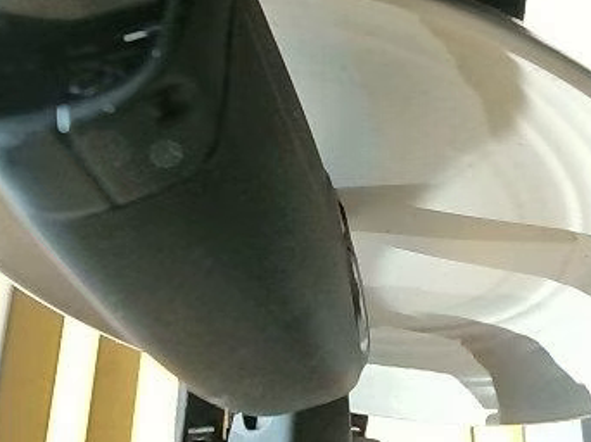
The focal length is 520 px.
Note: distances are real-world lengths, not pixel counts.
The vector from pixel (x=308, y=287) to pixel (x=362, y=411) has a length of 0.16 m.
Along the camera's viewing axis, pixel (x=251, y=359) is 0.09 m out.
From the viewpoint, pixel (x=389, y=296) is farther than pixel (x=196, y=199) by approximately 0.12 m.
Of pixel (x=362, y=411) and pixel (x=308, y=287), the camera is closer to pixel (x=308, y=287).
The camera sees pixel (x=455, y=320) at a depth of 0.18 m.
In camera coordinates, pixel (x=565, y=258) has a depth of 0.14 m.
